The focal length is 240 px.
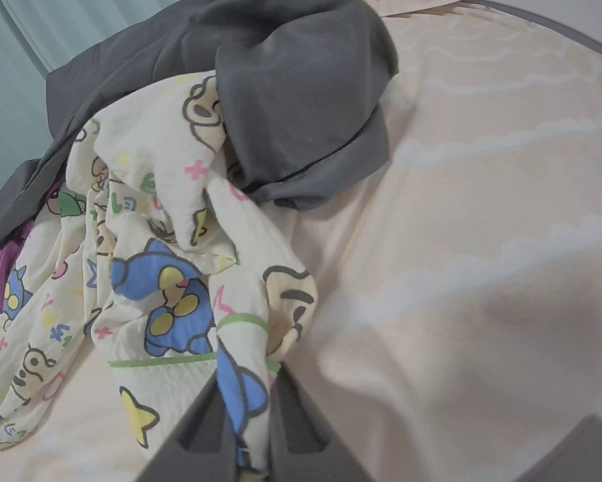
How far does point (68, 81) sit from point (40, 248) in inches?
8.01

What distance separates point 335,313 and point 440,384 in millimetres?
44

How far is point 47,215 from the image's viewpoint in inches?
4.80

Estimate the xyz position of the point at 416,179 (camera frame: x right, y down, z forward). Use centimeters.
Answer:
(6.1, -3.1, 12.3)

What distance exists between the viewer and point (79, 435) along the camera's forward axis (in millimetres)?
73

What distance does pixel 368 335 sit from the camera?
0.08 meters

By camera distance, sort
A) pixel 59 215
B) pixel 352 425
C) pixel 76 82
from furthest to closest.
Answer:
pixel 76 82 > pixel 59 215 > pixel 352 425

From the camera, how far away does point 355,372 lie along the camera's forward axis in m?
0.08

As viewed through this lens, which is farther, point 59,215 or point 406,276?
point 59,215

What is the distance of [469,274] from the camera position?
0.295 ft

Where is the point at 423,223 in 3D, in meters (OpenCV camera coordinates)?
(0.053, -0.007, 0.104)

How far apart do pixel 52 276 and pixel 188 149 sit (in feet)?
0.42

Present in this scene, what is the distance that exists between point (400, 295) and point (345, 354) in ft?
0.09

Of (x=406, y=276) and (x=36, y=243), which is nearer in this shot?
(x=406, y=276)

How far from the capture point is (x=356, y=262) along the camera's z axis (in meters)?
0.10

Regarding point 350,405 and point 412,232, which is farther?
point 412,232

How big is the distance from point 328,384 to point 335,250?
5.1cm

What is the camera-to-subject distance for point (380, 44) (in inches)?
4.67

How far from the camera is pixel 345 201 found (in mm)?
119

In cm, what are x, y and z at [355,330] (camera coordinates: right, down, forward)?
(2.0, 3.1, 8.4)

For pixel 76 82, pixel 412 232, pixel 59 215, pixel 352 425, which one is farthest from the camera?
pixel 76 82

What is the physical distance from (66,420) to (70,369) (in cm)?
3.2

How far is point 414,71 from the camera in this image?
20.4cm
